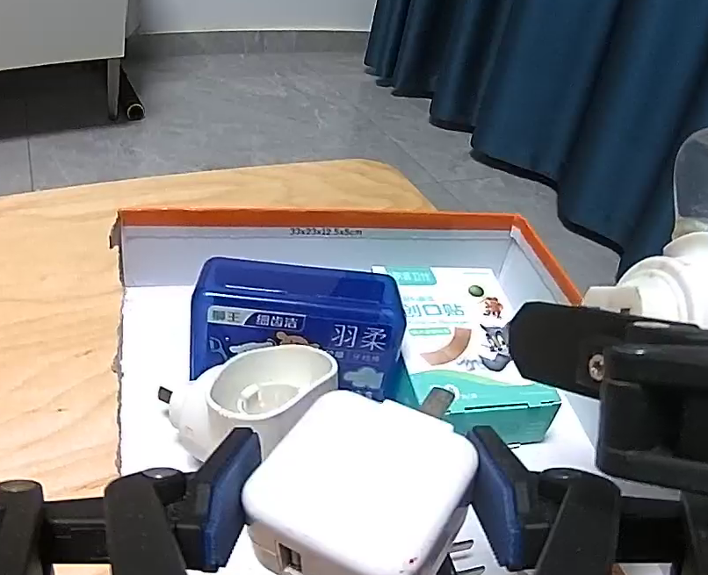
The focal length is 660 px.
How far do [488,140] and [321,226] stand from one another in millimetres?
1080

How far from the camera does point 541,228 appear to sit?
118.5cm

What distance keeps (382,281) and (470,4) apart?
1.22 m

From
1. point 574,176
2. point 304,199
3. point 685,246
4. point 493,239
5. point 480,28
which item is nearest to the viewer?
point 685,246

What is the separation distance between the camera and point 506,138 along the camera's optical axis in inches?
51.50

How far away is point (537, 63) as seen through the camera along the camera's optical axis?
47.42 inches

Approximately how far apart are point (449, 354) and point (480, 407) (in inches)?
1.21

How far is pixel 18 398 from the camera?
0.26 m

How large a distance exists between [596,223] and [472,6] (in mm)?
544

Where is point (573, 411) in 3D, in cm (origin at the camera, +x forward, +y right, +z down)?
(30.1, 10.6, 6.0)

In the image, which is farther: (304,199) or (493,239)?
(304,199)

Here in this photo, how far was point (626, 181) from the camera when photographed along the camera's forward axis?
107.9 cm

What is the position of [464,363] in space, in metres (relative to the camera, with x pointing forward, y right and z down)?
(0.278, 0.047, 0.033)

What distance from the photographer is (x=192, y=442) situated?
238mm

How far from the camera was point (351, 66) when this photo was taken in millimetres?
1709

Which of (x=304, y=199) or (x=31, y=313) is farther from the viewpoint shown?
(x=304, y=199)

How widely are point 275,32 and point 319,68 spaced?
15.7cm

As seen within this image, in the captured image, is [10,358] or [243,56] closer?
[10,358]

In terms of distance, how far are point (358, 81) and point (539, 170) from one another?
22.09 inches

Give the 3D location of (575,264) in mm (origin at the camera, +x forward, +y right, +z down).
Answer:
(1108, 391, -41)

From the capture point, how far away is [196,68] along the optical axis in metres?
1.53

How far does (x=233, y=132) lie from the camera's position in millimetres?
1286

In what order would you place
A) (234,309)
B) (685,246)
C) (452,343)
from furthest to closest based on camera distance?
(452,343) → (234,309) → (685,246)
